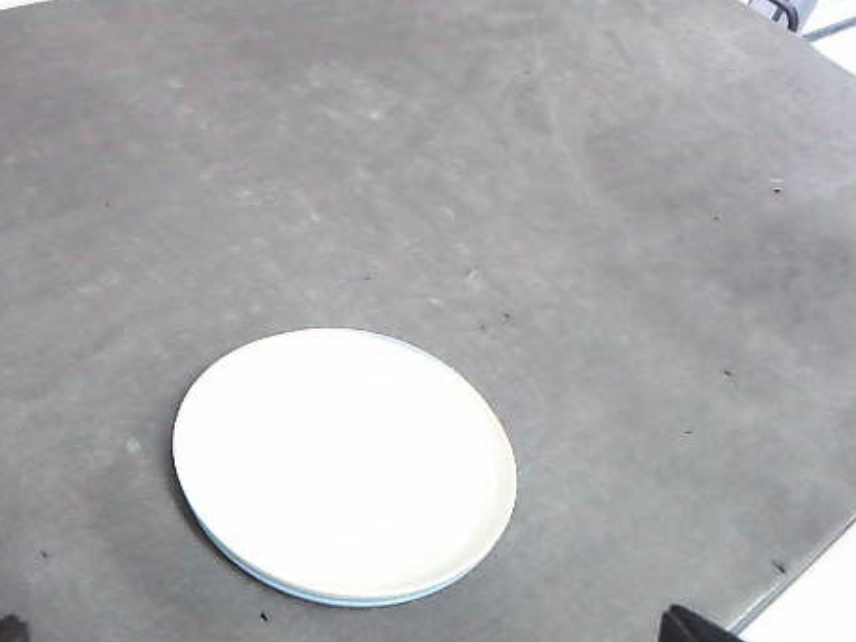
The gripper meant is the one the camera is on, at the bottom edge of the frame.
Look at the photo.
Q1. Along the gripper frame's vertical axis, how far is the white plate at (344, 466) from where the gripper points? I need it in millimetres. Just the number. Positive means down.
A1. 133

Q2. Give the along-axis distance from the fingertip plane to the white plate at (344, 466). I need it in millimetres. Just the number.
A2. 377

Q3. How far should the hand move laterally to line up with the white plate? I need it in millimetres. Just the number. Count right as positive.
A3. -4

